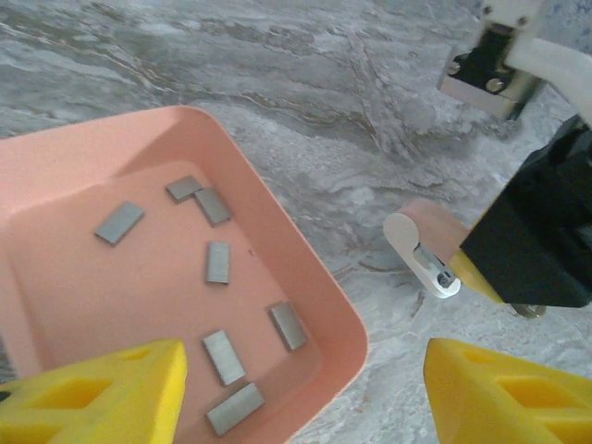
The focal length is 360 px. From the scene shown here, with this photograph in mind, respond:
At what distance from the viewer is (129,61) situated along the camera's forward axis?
283 millimetres

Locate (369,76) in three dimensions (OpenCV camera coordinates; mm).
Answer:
(74, -157, 387)

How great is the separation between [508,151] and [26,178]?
0.43m

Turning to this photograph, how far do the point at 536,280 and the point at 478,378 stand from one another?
11.9cm

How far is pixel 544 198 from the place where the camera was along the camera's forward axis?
0.484 feet

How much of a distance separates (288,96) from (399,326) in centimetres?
21.5

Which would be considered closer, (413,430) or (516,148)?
(413,430)

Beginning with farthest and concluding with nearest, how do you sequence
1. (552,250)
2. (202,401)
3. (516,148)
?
(516,148)
(202,401)
(552,250)

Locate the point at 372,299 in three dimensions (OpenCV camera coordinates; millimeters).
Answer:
(48, 51, 243)

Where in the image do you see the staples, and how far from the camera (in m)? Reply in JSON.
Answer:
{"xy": [219, 262], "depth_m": 0.213}

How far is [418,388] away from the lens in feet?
0.72

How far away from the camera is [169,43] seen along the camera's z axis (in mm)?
310

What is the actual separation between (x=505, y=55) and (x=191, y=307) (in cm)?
19.1

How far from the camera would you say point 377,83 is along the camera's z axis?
38.5cm

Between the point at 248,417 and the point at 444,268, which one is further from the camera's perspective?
the point at 444,268

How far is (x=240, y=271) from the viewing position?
22.0cm

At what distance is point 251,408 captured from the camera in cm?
17.8

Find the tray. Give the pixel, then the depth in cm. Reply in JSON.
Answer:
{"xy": [310, 278], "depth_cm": 19.8}

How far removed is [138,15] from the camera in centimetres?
31.6
